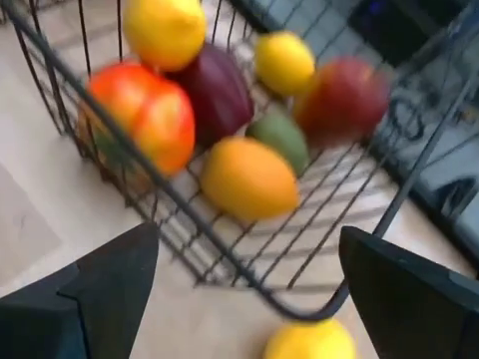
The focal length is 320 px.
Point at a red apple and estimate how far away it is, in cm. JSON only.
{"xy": [341, 104], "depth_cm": 27.4}
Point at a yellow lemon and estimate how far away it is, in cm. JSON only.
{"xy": [318, 340], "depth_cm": 20.5}
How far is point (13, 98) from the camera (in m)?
0.244
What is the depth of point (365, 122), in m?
0.280
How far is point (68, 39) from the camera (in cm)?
28.4
